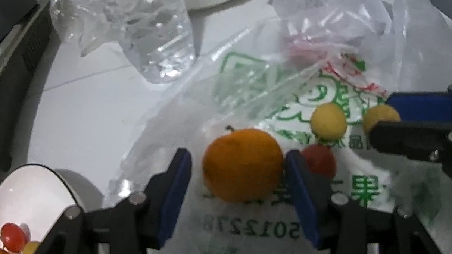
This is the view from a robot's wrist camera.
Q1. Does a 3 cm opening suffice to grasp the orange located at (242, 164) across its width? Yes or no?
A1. No

